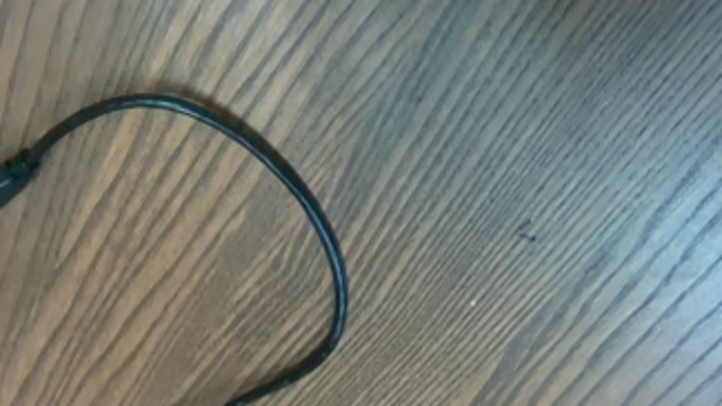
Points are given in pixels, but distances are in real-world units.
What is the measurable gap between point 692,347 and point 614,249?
51 millimetres

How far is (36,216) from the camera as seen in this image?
282mm

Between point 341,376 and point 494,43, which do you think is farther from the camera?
point 341,376

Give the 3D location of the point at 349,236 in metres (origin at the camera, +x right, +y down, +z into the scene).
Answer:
(-0.004, 0.012, 0.264)

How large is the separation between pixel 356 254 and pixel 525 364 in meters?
0.079

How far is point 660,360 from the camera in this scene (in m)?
0.269

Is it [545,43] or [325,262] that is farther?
[325,262]

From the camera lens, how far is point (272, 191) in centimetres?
26.0

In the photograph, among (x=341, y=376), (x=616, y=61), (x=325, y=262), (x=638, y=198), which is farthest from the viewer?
(x=341, y=376)

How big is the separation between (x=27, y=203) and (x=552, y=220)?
0.199 meters

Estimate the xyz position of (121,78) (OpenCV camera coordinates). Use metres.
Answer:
(-0.084, -0.044, 0.248)

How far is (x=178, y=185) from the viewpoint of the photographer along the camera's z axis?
0.868 feet

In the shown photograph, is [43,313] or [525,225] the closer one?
[525,225]

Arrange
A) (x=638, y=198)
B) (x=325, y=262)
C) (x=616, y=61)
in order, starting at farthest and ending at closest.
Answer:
(x=325, y=262)
(x=638, y=198)
(x=616, y=61)

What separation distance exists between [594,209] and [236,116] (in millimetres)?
125

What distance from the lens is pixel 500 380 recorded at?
0.285 m

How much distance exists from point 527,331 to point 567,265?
0.032 meters

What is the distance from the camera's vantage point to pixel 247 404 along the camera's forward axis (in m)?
0.312

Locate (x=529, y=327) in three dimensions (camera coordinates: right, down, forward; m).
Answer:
(0.062, 0.046, 0.271)

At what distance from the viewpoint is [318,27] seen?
22.9 cm

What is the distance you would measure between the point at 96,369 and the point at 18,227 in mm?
74

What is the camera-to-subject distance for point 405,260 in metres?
0.265

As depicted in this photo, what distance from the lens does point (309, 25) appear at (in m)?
0.229
